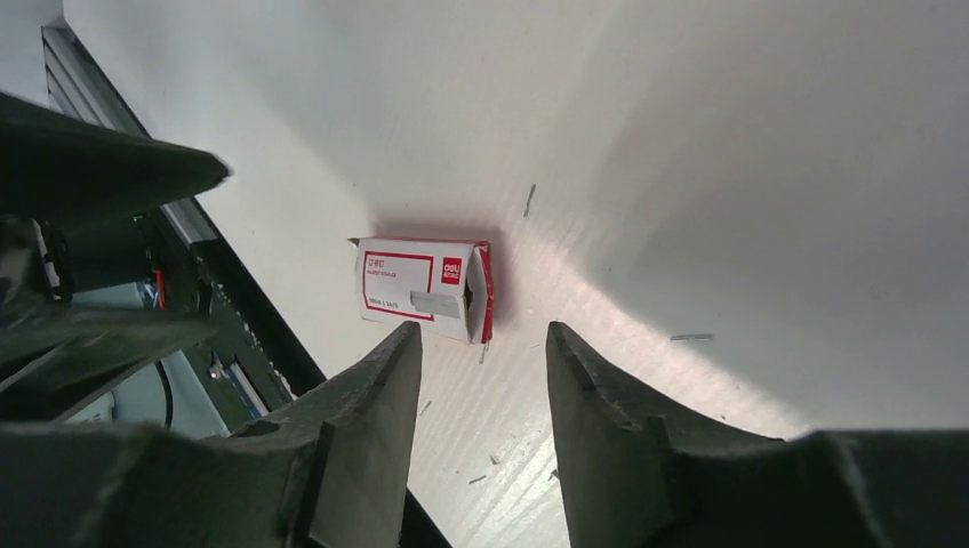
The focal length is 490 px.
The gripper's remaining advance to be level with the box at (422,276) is 4 cm.
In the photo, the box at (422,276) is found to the left of the gripper.
